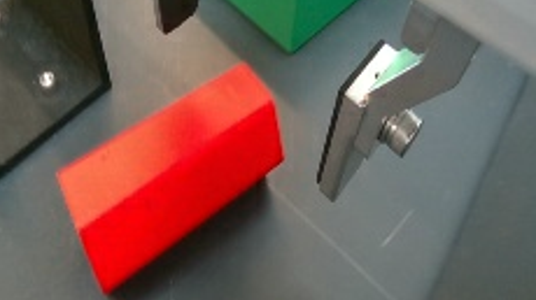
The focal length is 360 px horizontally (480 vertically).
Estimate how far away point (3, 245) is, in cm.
18.9
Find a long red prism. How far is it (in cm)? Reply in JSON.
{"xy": [136, 196], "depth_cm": 15.3}
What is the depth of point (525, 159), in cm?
19.6
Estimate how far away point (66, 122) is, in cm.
22.9
